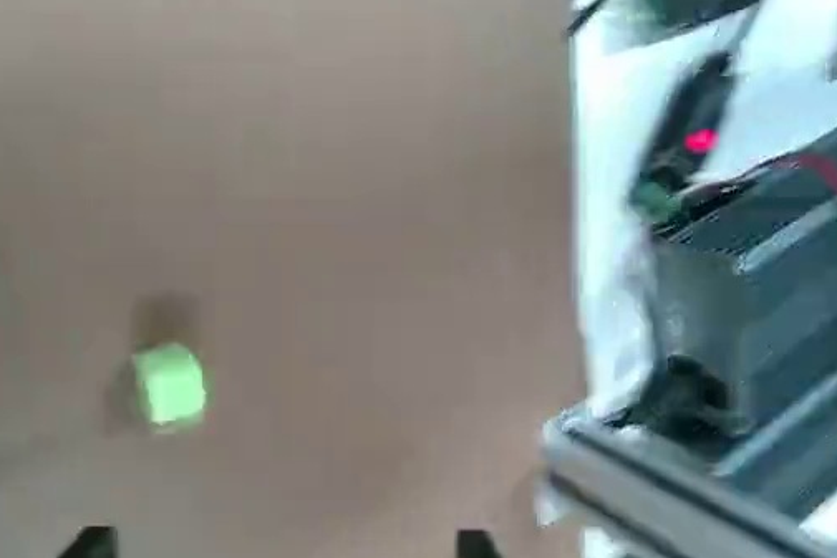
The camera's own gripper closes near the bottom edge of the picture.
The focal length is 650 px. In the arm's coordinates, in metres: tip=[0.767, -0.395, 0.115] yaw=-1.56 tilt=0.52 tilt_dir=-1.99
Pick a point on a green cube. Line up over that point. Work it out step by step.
Green cube: pixel (169, 386)
Going straight down, the gripper lands at: (182, 393)
Gap right in the picture ≈ -0.004 m
Gap up in the picture ≈ 0.003 m
Picture right, in the arm's axes = (cos(yaw), sin(yaw)) = (cos(-1.56), sin(-1.56)) = (0.011, -1.000)
Picture up, in the arm's axes = (-sin(yaw), cos(yaw)) = (1.000, 0.011)
Move = gap right × picture right + gap up × picture up = -0.004 × (0.011, -1.000) + 0.003 × (1.000, 0.011) = (0.003, 0.004) m
New position = tip + move = (0.767, -0.395) + (0.003, 0.004) = (0.770, -0.391) m
Distance to move = √(0.003² + 0.004²) = 0.005 m
Lined up before the move (within 0.02 m)? 0.005 < 0.02, so yes
